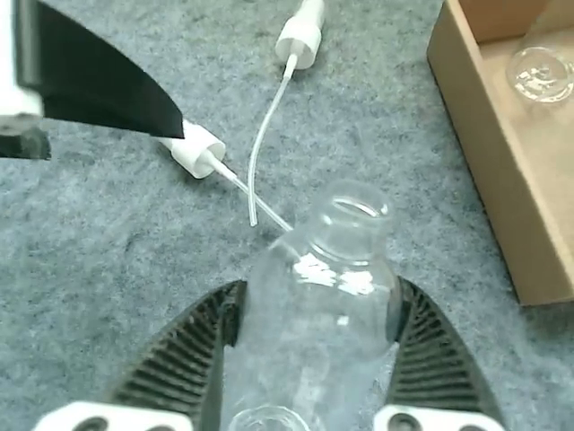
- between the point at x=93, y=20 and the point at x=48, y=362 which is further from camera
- The point at x=93, y=20.
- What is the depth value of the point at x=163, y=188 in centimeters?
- 21.5cm.
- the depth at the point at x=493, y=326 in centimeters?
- 19.3cm.
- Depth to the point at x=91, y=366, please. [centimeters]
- 18.8cm.
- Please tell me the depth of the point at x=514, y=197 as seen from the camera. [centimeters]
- 18.2cm.
